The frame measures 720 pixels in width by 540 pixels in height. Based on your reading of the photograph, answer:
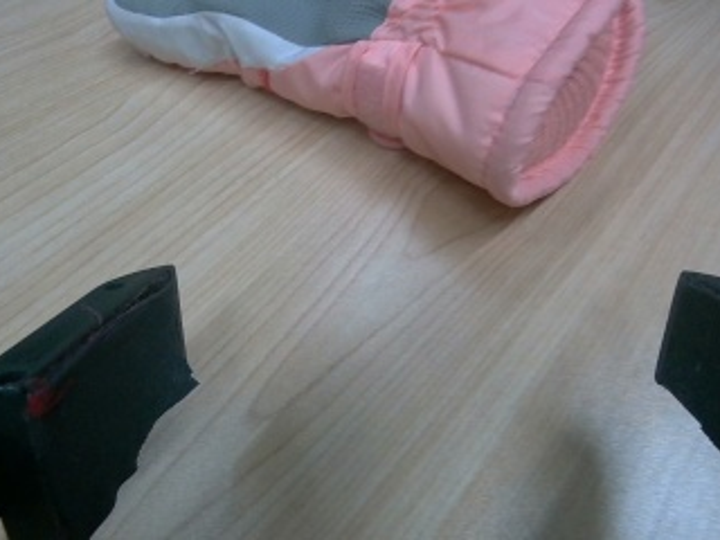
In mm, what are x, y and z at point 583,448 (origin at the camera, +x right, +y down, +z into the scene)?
(50, 40, 106)

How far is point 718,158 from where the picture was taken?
15.2 centimetres

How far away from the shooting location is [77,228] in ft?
0.505

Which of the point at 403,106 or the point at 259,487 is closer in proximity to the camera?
the point at 259,487

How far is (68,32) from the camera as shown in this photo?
22.2 centimetres

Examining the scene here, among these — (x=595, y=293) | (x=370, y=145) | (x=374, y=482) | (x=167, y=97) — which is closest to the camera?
(x=374, y=482)

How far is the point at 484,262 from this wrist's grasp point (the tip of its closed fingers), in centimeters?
3.3

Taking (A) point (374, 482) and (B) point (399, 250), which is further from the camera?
(B) point (399, 250)

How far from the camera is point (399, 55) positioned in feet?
0.458

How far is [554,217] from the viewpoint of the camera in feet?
0.470

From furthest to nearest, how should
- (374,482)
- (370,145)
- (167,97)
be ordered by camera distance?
(167,97) → (370,145) → (374,482)

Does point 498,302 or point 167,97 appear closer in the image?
point 498,302

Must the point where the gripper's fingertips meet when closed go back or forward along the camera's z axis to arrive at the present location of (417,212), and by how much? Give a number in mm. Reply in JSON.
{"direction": "forward", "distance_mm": 35}

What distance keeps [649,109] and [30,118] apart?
8.95 inches

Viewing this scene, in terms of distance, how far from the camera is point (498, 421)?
0.111 meters

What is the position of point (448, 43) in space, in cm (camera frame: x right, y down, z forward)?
(2.4, -6.2, 13.2)

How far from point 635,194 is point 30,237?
18.7cm

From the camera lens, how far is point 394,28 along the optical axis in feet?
0.469

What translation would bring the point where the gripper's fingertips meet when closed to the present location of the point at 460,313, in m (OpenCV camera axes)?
(0.013, 0.004, 0.014)

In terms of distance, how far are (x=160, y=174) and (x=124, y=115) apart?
3.8 cm

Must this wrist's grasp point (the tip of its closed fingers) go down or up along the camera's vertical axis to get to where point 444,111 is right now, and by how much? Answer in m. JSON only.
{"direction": "up", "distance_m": 0.051}

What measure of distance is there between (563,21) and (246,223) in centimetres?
10.4

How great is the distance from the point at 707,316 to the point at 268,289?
0.101 metres

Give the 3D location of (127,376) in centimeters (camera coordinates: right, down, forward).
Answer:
(-3.4, 1.6, 7.3)

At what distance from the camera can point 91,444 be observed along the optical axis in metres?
0.066

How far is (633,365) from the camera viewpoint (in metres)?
0.116

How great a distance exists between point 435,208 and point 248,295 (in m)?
0.061
